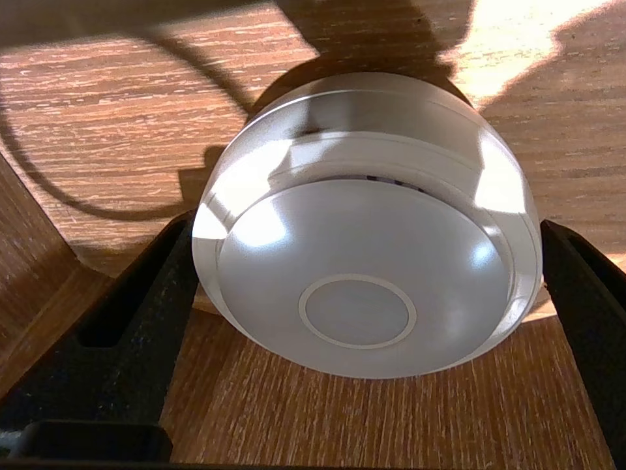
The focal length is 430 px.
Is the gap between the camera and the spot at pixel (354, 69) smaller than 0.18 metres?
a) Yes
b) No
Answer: a
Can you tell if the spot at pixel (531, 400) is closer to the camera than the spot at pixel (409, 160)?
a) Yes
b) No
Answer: b
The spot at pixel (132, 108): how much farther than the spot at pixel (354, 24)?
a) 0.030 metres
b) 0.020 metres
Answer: a
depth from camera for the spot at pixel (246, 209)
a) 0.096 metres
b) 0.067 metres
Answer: a
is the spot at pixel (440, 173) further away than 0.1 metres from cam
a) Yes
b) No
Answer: b
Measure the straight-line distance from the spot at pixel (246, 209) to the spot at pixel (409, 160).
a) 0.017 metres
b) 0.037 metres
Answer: b
